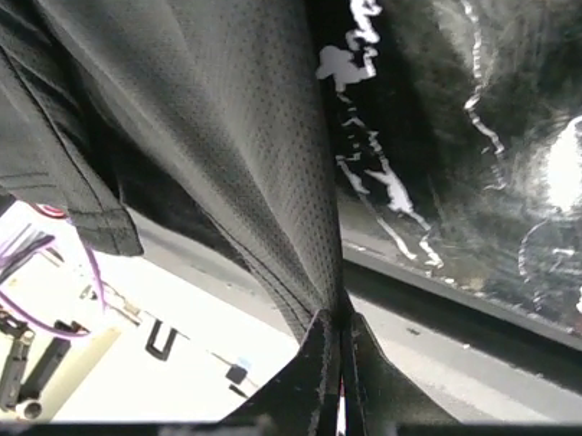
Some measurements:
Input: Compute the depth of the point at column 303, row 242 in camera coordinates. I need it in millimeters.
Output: 120
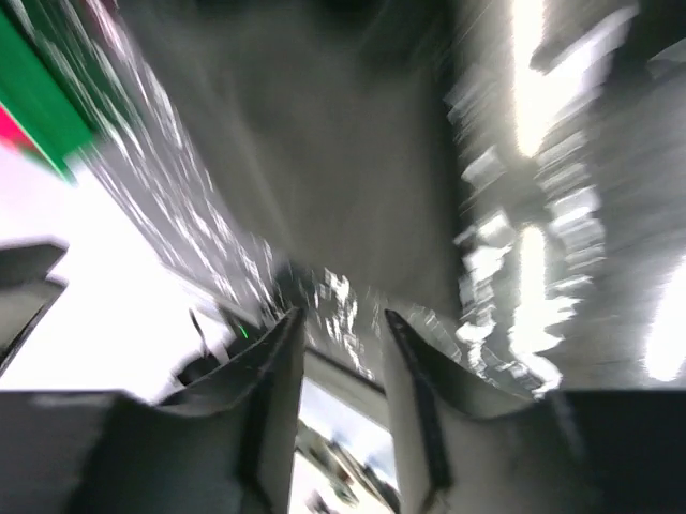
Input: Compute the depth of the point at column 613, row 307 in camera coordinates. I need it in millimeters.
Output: 191
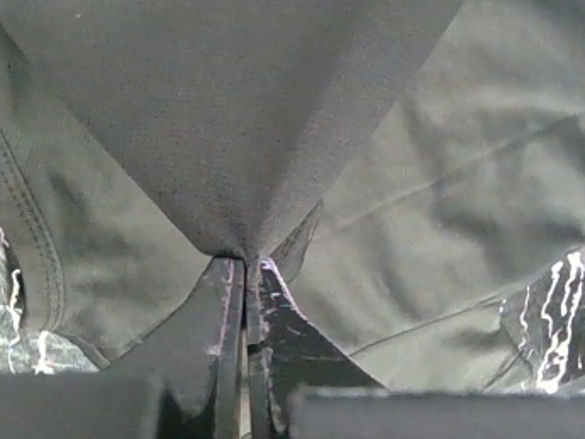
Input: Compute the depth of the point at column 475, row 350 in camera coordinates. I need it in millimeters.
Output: 391
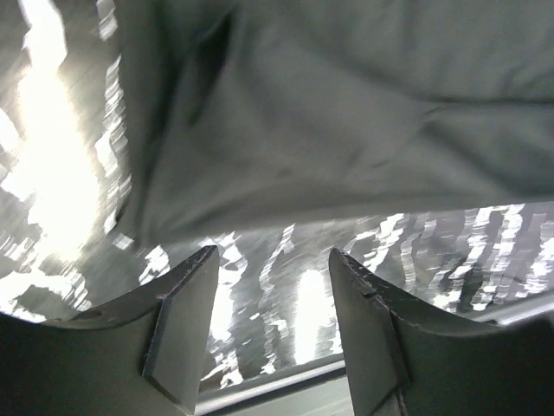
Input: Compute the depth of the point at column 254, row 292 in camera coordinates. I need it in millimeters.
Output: 286
